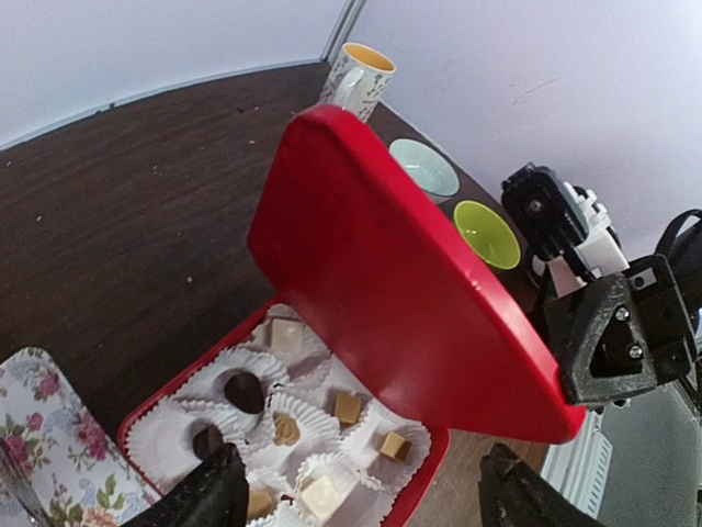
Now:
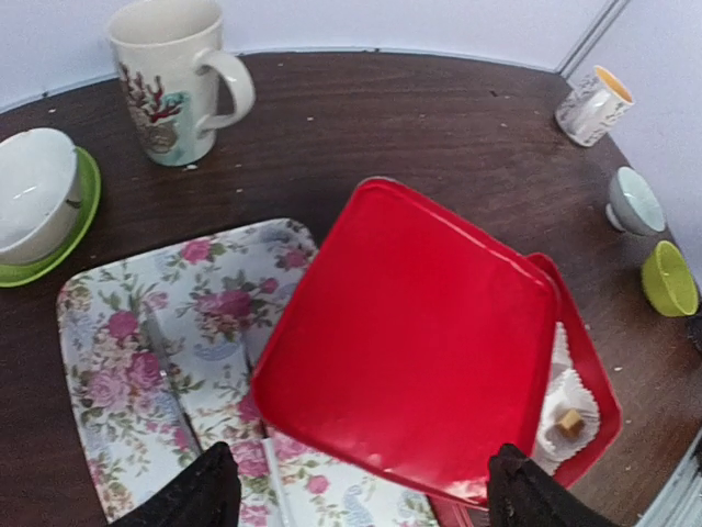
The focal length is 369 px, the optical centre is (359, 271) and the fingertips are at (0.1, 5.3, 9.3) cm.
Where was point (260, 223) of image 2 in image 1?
[5, 362]
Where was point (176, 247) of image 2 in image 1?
out of view
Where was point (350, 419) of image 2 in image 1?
out of view
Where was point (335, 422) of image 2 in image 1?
out of view
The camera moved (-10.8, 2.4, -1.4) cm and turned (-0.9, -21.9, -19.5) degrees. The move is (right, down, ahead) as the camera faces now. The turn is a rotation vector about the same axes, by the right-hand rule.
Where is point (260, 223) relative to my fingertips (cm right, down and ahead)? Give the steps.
Same point in image 1: (5, 362)
Lens distortion: too large to triangulate
Estimated depth ≈ 28.5 cm
Right of the camera ≈ -7.8 cm
Down from the camera ≈ -3.9 cm
Offset = (right, down, depth) − fingertips = (-7.8, -3.9, 28.5) − (0.1, 5.3, 9.3) = (-7.9, -9.2, 19.2) cm
Is that point where the fingertips would close? no
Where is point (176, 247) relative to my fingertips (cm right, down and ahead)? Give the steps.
Same point in image 1: out of view, so can't triangulate
Estimated depth ≈ 25.9 cm
Right of the camera ≈ -14.0 cm
Down from the camera ≈ -1.9 cm
Offset = (right, down, depth) − fingertips = (-14.0, -1.9, 25.9) − (0.1, 5.3, 9.3) = (-14.1, -7.2, 16.6) cm
Is that point where the fingertips would close? no
